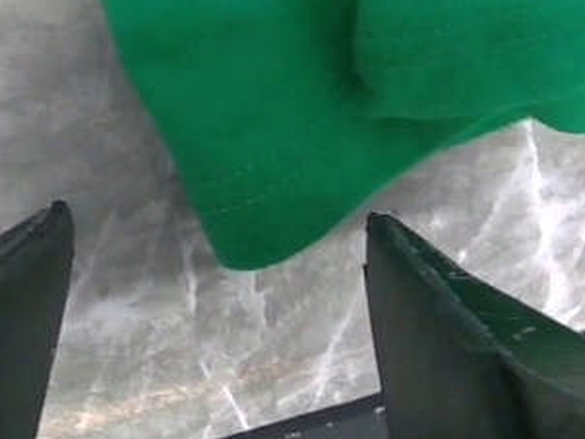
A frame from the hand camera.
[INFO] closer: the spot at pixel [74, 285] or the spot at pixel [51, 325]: the spot at pixel [51, 325]
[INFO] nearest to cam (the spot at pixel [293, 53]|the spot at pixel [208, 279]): the spot at pixel [293, 53]
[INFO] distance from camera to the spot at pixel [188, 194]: 5.6 inches
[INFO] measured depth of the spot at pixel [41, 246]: 5.0 inches
